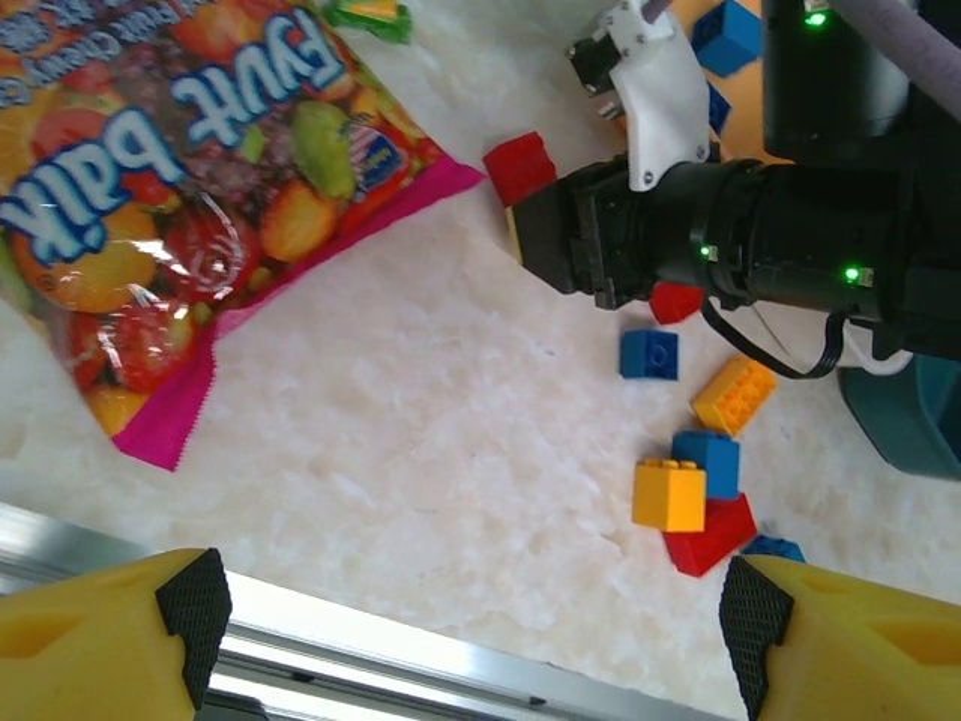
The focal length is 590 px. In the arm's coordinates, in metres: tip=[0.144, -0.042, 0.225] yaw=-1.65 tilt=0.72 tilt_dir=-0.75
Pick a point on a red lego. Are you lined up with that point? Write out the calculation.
Red lego: at (695, 555)
Spot straight below the gripper: (257, 469)
Offset right in the picture: about 0.270 m
Offset up in the picture: about -0.063 m
Picture right, in the arm's axes = (cos(yaw), sin(yaw)) = (cos(-1.65), sin(-1.65)) = (-0.079, -0.997)
Picture up, in the arm's axes = (-sin(yaw), cos(yaw)) = (0.997, -0.079)
Move = offset right * picture right + offset up * picture up = 0.270 * (-0.079, -0.997) + (-0.063) * (0.997, -0.079) = (-0.084, -0.264) m
Target = tip + move = (0.144, -0.042) + (-0.084, -0.264) = (0.060, -0.306) m
Length of the move = sqrt((-0.084)^2 + (-0.264)^2) = 0.277 m
Lined up (within 0.02 m)? 0.277 >= 0.02, so no
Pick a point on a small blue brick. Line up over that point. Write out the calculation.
Small blue brick: at (649, 352)
Spot straight below the gripper: (257, 469)
Offset right in the picture: about 0.231 m
Offset up in the picture: about 0.068 m
Picture right, in the arm's axes = (cos(yaw), sin(yaw)) = (cos(-1.65), sin(-1.65)) = (-0.079, -0.997)
Picture up, in the arm's axes = (-sin(yaw), cos(yaw)) = (0.997, -0.079)
Move = offset right * picture right + offset up * picture up = 0.231 * (-0.079, -0.997) + 0.068 * (0.997, -0.079) = (0.050, -0.236) m
Target = tip + move = (0.144, -0.042) + (0.050, -0.236) = (0.194, -0.278) m
Length of the move = sqrt(0.050^2 + (-0.236)^2) = 0.241 m
Already lined up (within 0.02 m)? 0.241 >= 0.02, so no
